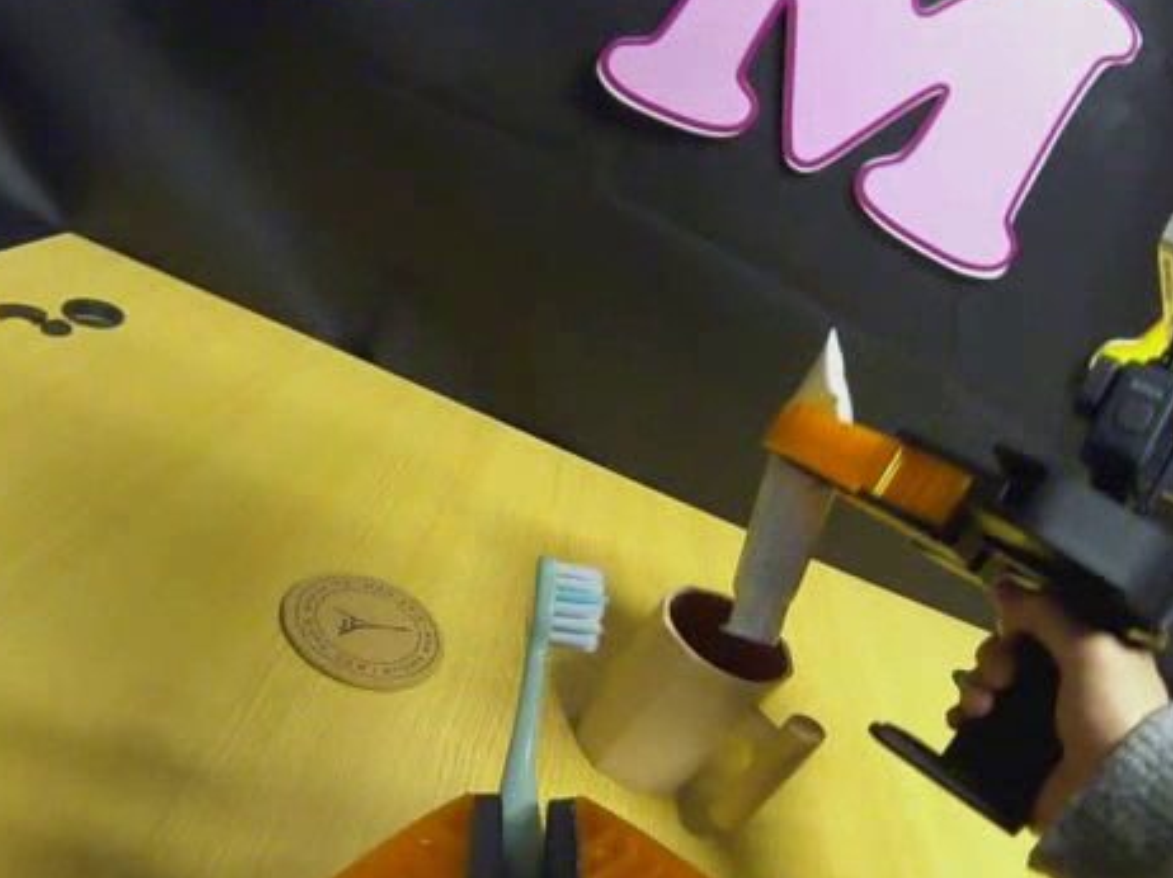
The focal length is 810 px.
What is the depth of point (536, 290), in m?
0.627
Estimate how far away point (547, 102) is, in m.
0.531
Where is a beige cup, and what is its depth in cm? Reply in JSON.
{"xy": [689, 678], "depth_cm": 35.9}
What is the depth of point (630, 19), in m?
0.487
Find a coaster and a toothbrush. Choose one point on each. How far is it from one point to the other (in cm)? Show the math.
Coaster: pixel (361, 628), depth ≈ 41.9 cm
Toothbrush: pixel (564, 628), depth ≈ 17.1 cm
Offset across the image ≈ 11.7 cm
Depth offset = 41.9 − 17.1 = 24.8 cm
Total distance = √(offset across the image² + depth offset²) = √(11.7² + 24.8²) = 27.4 cm
